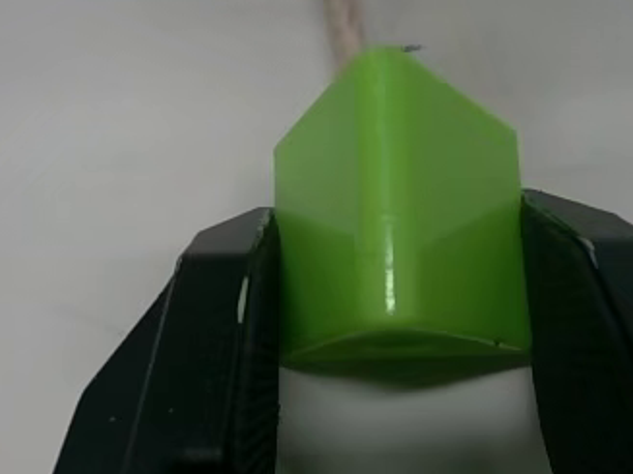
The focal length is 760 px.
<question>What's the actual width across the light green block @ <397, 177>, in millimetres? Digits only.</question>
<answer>29</answer>
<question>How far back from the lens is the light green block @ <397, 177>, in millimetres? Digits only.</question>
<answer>77</answer>
